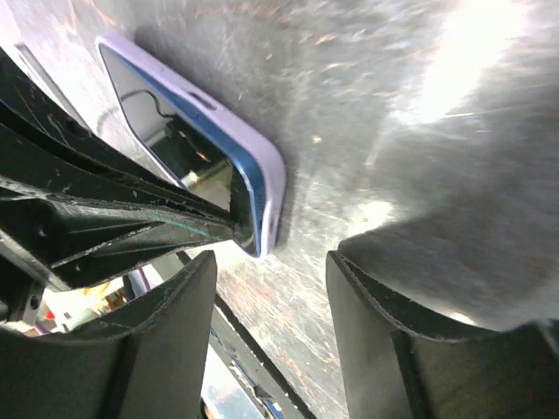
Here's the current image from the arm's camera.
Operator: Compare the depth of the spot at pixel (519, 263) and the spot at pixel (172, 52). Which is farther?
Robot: the spot at pixel (172, 52)
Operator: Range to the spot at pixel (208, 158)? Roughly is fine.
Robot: 16 cm
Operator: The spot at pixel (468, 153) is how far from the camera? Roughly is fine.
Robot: 9 cm
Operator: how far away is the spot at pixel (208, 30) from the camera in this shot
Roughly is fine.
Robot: 14 cm
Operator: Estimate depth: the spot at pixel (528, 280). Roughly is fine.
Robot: 9 cm
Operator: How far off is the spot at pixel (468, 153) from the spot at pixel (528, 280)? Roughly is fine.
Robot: 4 cm
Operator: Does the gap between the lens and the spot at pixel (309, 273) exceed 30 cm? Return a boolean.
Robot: false
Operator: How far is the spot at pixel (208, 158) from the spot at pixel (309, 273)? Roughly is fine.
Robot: 7 cm
